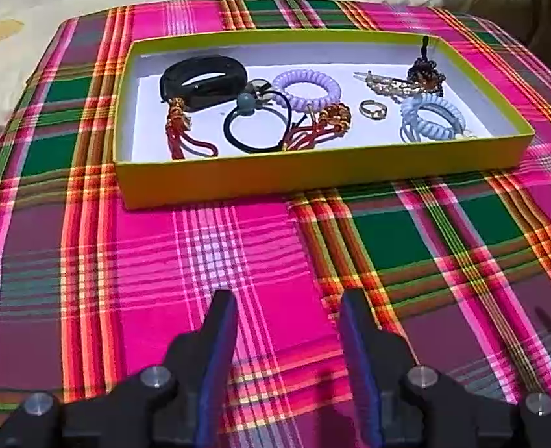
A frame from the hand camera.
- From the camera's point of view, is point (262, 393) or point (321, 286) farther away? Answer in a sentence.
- The farther one is point (321, 286).
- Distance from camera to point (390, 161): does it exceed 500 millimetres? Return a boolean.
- false
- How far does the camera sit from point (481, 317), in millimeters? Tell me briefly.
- Roughly 185 millimetres from the viewpoint.
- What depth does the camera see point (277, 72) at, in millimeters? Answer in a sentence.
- I'd say 314 millimetres.
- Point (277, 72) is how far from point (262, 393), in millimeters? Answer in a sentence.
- My estimate is 251 millimetres.
